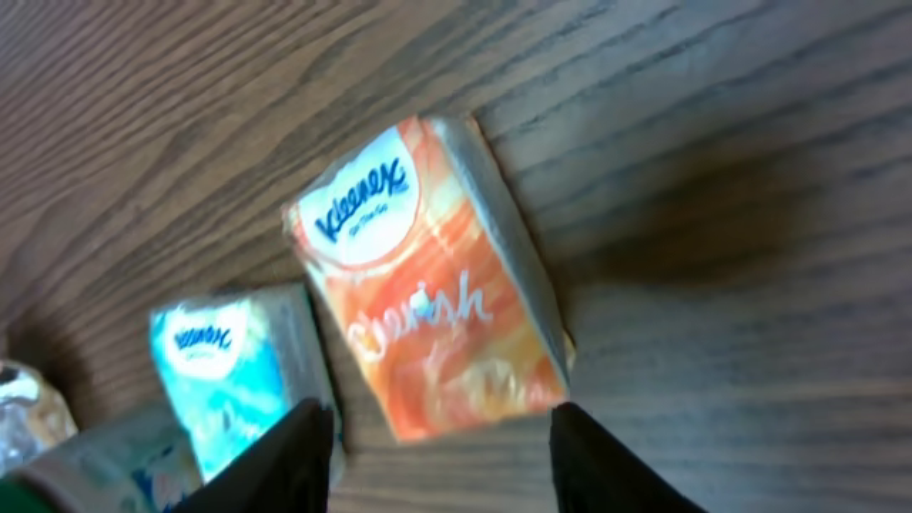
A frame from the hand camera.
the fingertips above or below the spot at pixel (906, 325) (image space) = below
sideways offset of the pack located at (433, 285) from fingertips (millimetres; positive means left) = 4
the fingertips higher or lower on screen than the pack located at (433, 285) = lower
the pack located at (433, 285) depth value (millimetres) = 108
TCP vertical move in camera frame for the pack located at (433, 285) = up
